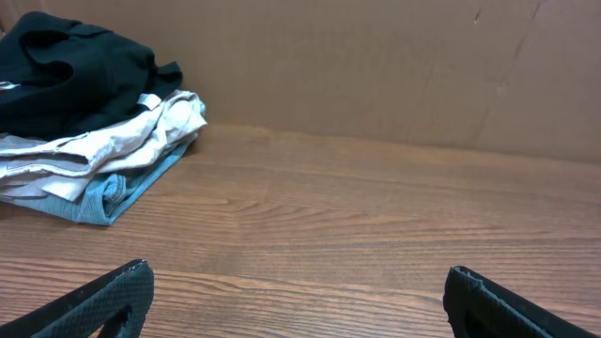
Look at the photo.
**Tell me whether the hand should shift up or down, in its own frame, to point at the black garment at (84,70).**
Up

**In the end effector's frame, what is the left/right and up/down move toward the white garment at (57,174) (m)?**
Left 0.242 m, down 0.064 m

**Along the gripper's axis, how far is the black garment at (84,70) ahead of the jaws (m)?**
0.273 m

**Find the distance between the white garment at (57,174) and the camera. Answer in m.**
0.300 m

